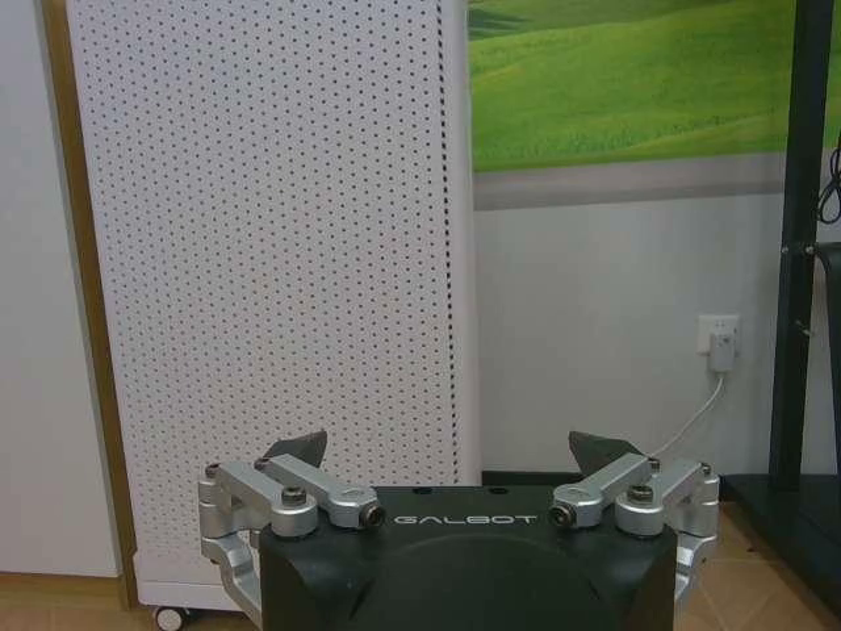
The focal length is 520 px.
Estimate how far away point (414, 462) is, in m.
0.73
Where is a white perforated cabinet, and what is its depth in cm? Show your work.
Pixel: (263, 263)
Edge pixels: (107, 305), (468, 291)
Span in pixels = √((468 − 107)² + (305 − 291)²) = 361 px
True span ≈ 53.1 cm
Distance from the camera = focal length × true span ÷ span in pixels = 520 × 53.1 ÷ 361 = 76.5 cm
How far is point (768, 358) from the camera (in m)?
1.12
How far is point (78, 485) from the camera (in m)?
0.85
